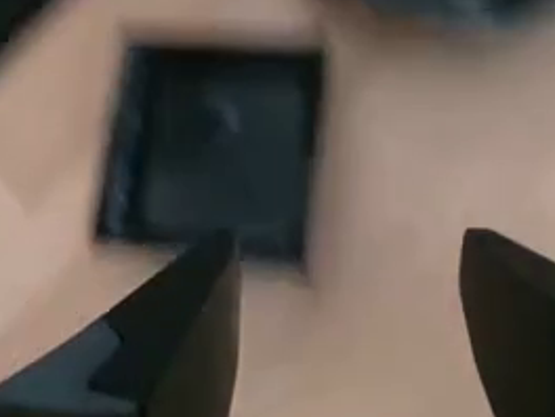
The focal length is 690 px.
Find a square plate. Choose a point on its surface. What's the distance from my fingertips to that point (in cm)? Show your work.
Where the fingertips would meet: pixel (342, 269), depth ≈ 10.9 cm
Square plate: pixel (215, 152), depth ≈ 20.3 cm
Forward = object depth − fingertip depth = 20.3 − 10.9 = 9.4 cm
Right of the fingertips ≈ -2.8 cm
Down from the fingertips ≈ -1.8 cm
Distance = √(forward² + right² + down²) = √(9.4² + (-2.8)² + (-1.8)²) = 10.0 cm
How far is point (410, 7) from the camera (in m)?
0.177
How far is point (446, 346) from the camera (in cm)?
17.8
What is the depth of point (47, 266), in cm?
21.0
